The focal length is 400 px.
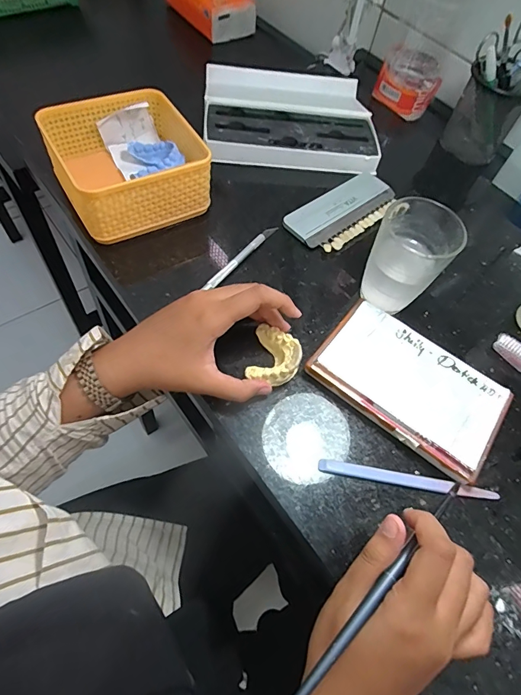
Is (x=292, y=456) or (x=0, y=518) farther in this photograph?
(x=292, y=456)

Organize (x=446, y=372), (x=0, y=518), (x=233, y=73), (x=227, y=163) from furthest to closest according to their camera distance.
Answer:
(x=233, y=73) > (x=227, y=163) > (x=446, y=372) > (x=0, y=518)

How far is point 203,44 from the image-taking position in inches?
31.36

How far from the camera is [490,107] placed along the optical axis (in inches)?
20.03

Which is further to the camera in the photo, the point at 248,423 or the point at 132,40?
the point at 132,40

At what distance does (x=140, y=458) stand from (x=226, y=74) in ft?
2.880

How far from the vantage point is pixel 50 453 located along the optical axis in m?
0.321

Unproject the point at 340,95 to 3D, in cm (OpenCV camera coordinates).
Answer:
(11.2, -35.4, 56.4)

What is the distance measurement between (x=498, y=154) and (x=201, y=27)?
588 millimetres

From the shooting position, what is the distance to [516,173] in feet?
1.642

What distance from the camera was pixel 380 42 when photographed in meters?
0.690

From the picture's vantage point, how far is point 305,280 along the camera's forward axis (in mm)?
402

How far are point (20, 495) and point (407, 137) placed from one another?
0.685m

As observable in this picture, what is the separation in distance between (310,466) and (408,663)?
5.13 inches

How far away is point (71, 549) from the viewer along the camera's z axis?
0.761 feet

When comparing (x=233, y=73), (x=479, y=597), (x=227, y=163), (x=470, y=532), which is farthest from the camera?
(x=233, y=73)

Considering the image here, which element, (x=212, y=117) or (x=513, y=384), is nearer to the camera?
(x=513, y=384)

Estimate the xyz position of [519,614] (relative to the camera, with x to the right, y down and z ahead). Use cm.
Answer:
(17.6, 18.1, 27.4)

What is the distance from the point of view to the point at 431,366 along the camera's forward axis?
13.51 inches

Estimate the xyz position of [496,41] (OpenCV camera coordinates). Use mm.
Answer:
(269, -349, 459)

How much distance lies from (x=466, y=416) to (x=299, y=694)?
0.735ft

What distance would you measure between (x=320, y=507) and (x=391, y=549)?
2.71 inches

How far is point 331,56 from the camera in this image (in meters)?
0.628
